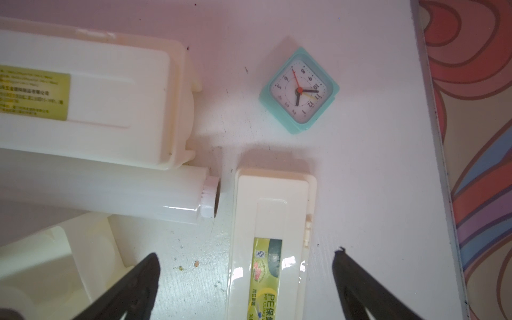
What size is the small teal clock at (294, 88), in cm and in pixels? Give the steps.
Physical size ≈ 6.1 cm
Edge pixels: (277, 71), (321, 114)
Size in the image = √((321 - 277)² + (114 - 71)²) = 62 px
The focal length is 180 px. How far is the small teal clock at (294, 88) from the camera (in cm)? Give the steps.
Depth = focal length · physical size / size in the image = 180 · 6.1 / 62 = 17.7 cm
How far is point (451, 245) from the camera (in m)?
0.237
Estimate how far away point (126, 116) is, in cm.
12.8
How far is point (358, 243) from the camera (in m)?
0.228
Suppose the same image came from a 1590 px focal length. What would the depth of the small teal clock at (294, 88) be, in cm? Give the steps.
Depth = focal length · physical size / size in the image = 1590 · 6.1 / 62 = 156.4 cm
